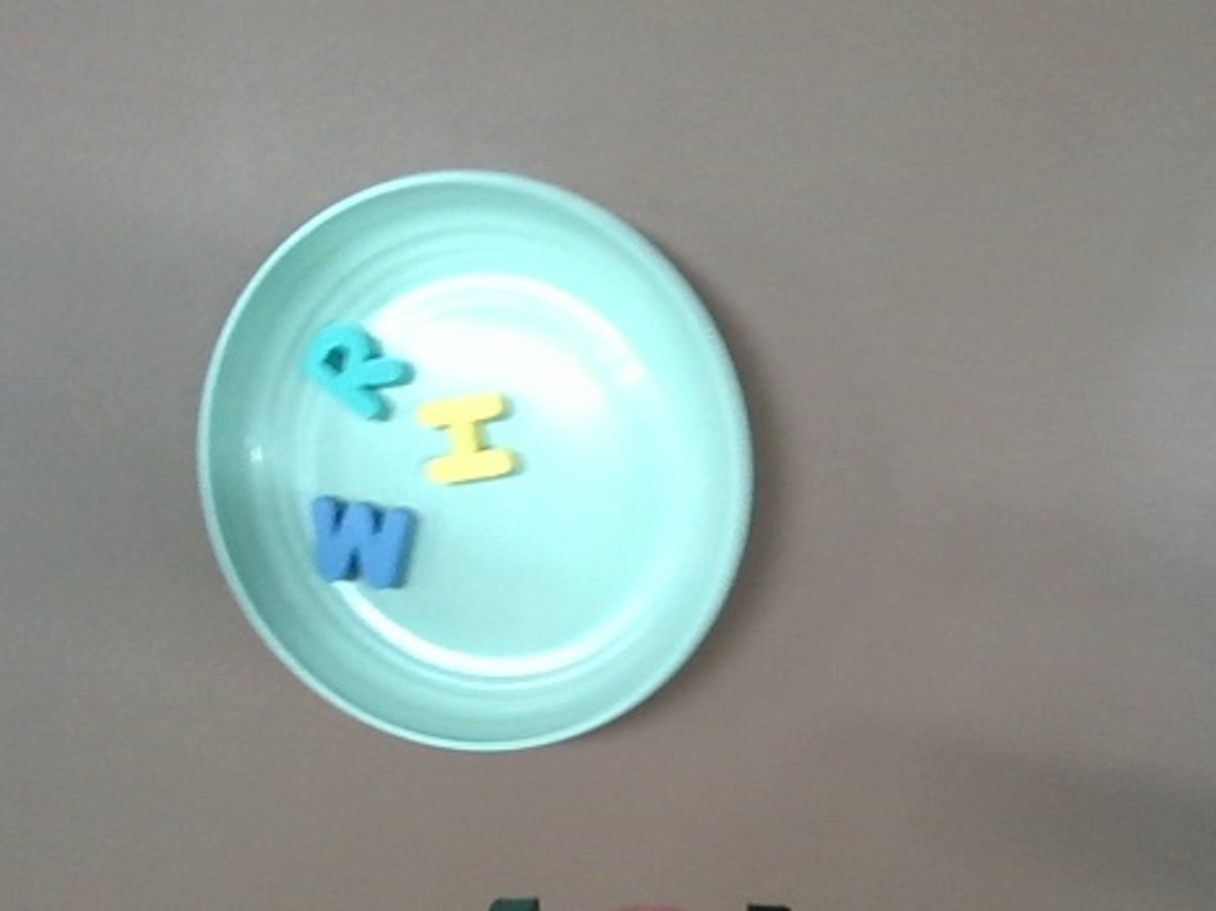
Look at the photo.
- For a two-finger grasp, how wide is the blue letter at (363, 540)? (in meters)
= 0.037
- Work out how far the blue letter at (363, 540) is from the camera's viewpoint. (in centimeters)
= 37.6
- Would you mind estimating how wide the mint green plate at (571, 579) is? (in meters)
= 0.200
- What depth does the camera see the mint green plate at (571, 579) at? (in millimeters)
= 372
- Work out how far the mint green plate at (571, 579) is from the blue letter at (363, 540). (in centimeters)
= 8.0
